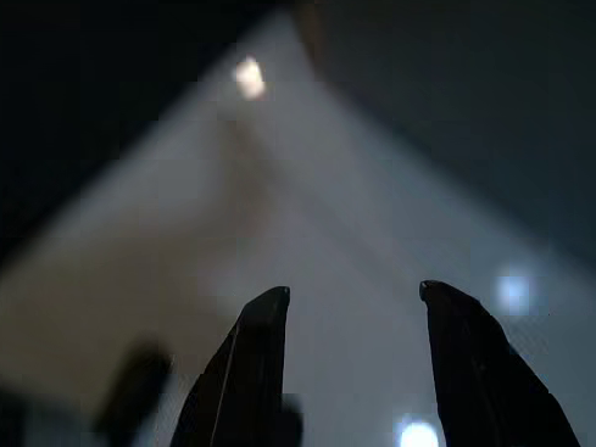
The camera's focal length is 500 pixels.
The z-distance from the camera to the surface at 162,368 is 68 cm.
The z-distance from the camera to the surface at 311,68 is 80 cm.
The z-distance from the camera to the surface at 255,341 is 9 cm.
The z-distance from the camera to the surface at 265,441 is 8 cm.
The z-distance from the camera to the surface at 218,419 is 8 cm.
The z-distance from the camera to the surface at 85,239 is 79 cm.
